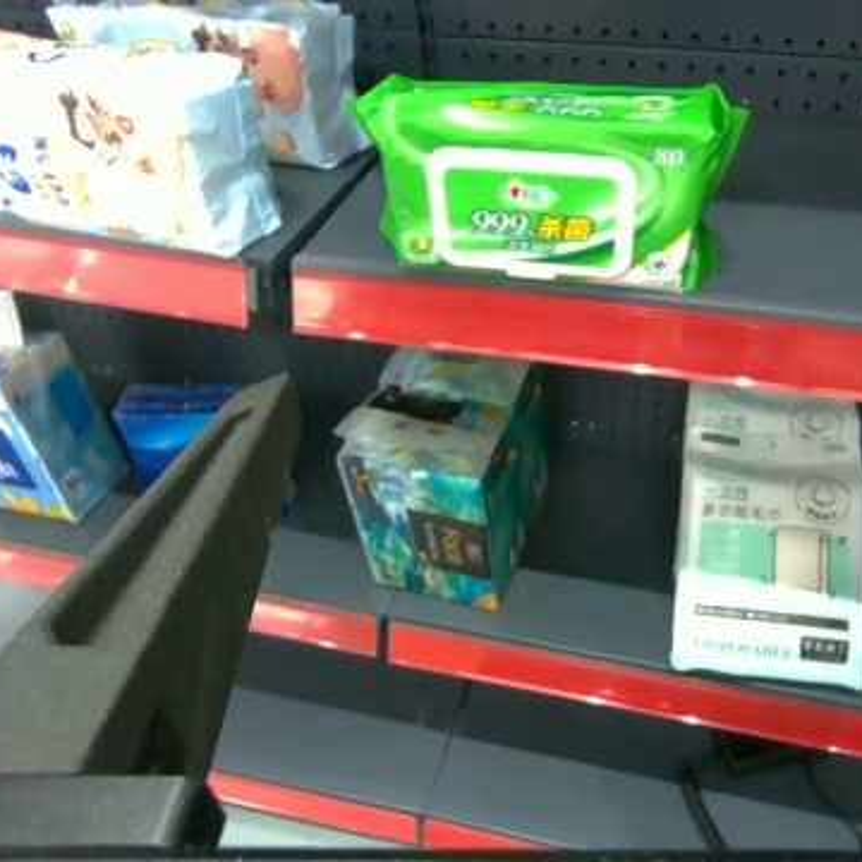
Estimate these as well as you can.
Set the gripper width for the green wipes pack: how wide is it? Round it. 11 cm
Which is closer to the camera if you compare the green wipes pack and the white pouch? the green wipes pack
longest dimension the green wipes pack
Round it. 18 cm
